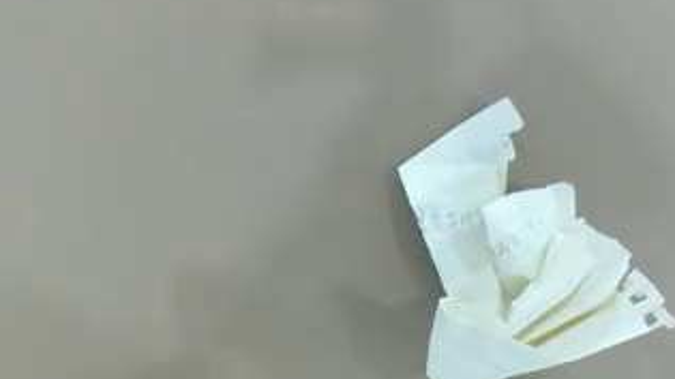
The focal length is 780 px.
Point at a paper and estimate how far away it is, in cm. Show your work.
Position in the image: (545, 292)
Edges: (474, 119), (557, 362)
Span in pixels = √((557 - 474)² + (362 - 119)²) = 257 px
True span ≈ 7.8 cm
Distance from the camera = focal length × true span / span in pixels = 780 × 7.8 / 257 = 23.7 cm
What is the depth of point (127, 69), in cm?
22.8
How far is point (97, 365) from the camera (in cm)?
25.2
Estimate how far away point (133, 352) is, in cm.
25.1
